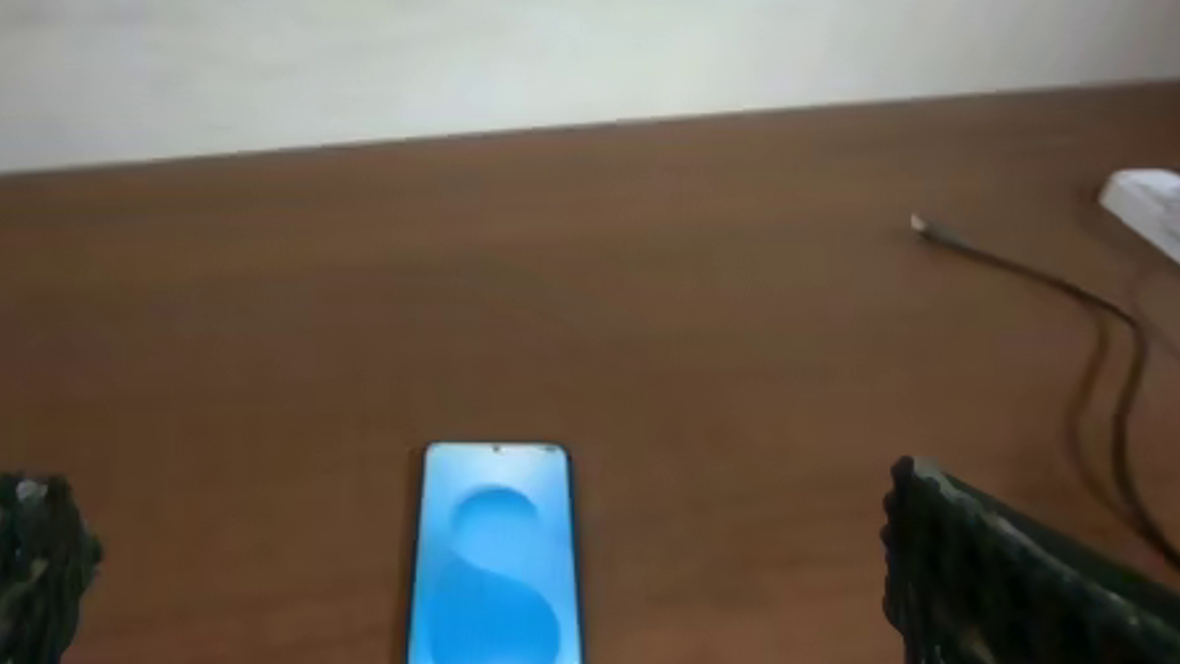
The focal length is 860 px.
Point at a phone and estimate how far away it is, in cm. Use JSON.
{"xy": [493, 612], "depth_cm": 36.7}
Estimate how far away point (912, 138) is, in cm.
72.8
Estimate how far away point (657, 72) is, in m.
0.712
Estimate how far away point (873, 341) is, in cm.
52.3
